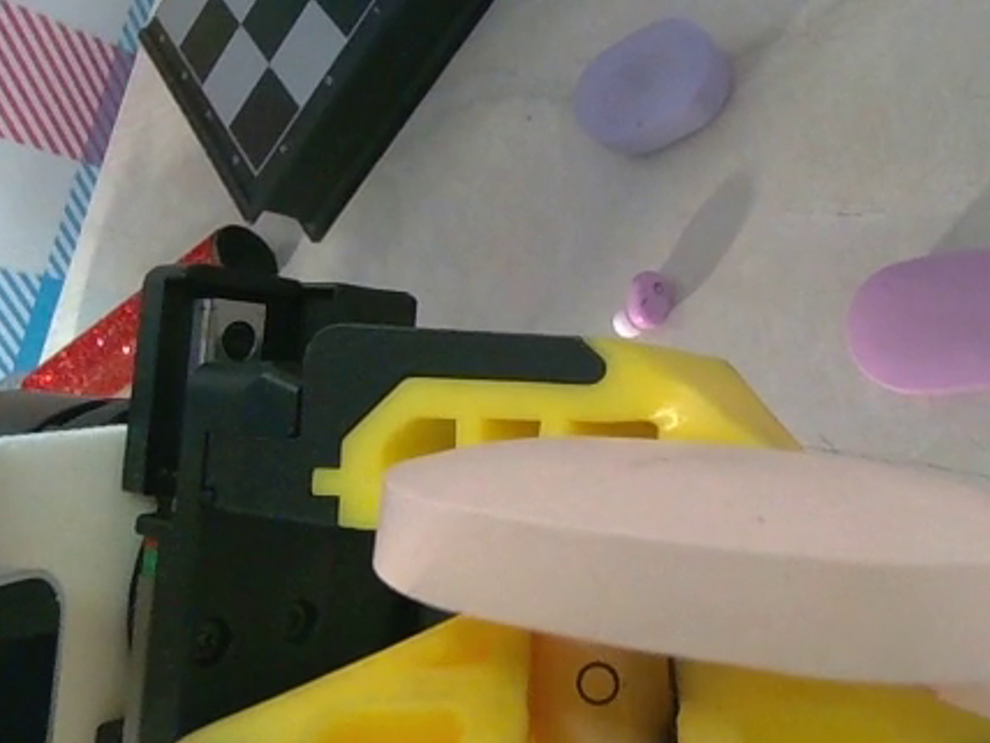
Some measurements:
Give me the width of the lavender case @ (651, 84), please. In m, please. About 0.059 meters.
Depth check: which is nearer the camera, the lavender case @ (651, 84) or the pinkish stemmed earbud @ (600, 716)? The pinkish stemmed earbud.
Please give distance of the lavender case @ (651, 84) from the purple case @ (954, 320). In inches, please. About 5.5 inches.
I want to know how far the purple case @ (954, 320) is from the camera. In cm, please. About 26.1 centimeters.
